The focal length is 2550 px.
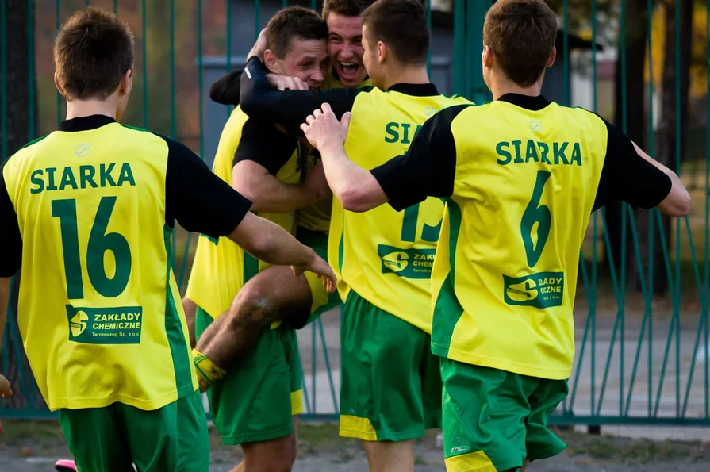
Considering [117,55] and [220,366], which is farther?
[220,366]

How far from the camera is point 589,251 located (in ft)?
128

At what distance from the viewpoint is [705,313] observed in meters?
13.9

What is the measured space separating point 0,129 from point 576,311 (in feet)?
44.6

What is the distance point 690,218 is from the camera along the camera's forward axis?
49225 millimetres

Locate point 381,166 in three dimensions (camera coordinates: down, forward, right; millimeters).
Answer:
(-197, 7177, 76)

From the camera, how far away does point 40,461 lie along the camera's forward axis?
13.5m

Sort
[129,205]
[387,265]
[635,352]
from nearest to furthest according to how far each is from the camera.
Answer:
[129,205] → [387,265] → [635,352]

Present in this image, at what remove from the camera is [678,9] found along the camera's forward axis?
2148 centimetres

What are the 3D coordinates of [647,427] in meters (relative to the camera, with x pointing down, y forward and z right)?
(1.22, 16.13, 1.86)

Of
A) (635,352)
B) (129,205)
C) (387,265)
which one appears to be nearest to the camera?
(129,205)

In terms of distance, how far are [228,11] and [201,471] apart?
1000 cm

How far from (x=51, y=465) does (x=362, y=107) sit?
584 cm

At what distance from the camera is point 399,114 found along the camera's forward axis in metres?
7.96

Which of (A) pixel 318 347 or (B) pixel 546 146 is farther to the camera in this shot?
(A) pixel 318 347

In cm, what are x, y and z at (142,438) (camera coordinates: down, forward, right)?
(55, 687, -57)

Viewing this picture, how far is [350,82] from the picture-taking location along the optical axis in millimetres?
8832

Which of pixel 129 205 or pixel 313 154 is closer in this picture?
pixel 129 205

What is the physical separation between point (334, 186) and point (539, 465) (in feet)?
21.0

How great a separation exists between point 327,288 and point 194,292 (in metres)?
1.20

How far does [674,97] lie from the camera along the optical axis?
88.3 ft

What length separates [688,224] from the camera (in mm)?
13166

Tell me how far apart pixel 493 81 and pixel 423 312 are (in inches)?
41.2
